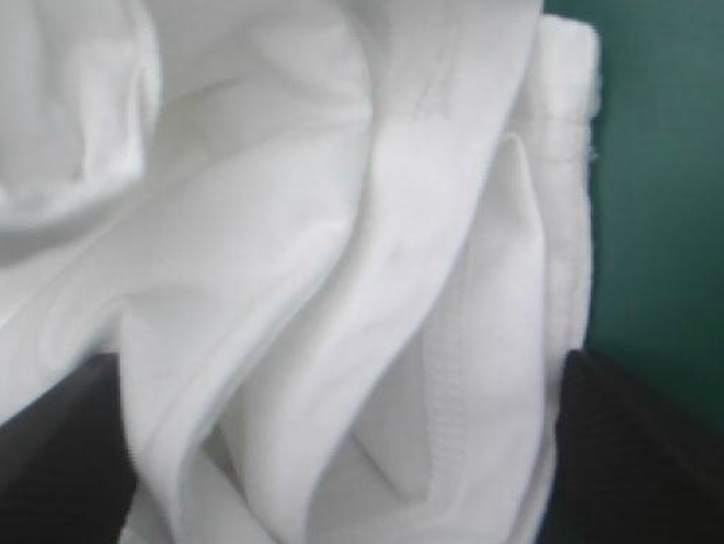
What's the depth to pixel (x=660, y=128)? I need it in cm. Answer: 11.7
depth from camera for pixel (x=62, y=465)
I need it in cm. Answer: 9.4
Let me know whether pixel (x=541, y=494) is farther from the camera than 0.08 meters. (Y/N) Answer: Y
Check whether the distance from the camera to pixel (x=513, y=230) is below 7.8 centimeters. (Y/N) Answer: N
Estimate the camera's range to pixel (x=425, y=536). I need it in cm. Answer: 11.9
